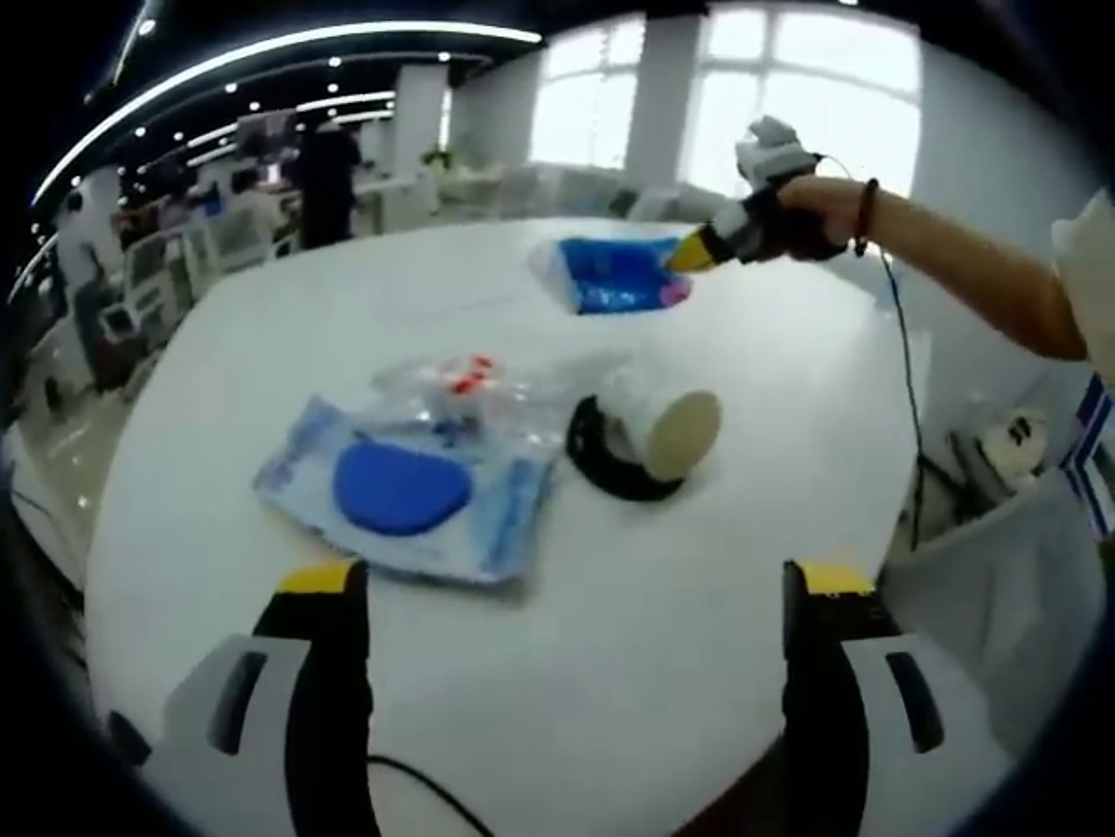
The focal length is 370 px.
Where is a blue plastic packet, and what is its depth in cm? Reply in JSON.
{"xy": [617, 278], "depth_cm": 30.3}
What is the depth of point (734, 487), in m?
0.28
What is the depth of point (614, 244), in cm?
30.8
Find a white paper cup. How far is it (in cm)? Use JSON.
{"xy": [671, 422], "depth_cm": 23.6}
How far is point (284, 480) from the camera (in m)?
0.21
